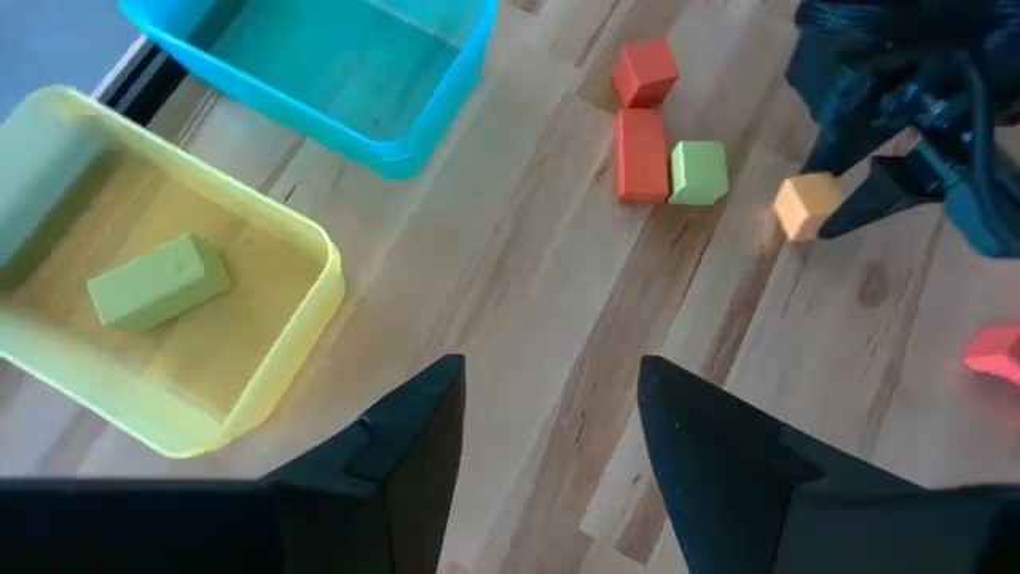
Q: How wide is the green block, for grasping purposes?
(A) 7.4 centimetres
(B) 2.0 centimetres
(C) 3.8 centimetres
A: (C)
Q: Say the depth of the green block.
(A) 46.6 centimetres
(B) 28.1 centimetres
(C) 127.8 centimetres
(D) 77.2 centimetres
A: (B)
